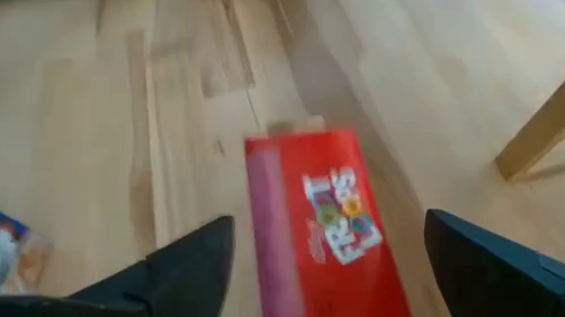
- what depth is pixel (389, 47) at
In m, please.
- 0.322 m
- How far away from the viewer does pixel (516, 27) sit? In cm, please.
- 33.0 cm
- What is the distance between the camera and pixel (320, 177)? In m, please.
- 0.120 m
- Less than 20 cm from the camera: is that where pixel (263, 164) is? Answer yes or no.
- Yes
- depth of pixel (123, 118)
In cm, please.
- 29.1 cm
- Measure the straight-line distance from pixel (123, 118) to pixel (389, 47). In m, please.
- 0.233 m
